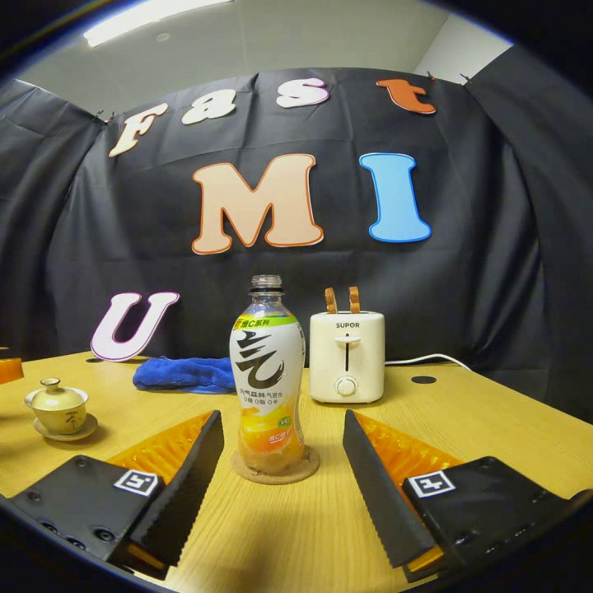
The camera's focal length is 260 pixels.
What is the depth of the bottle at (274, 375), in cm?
21.8
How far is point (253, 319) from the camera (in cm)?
21.0
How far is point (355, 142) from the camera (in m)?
0.632
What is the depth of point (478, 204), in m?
0.561
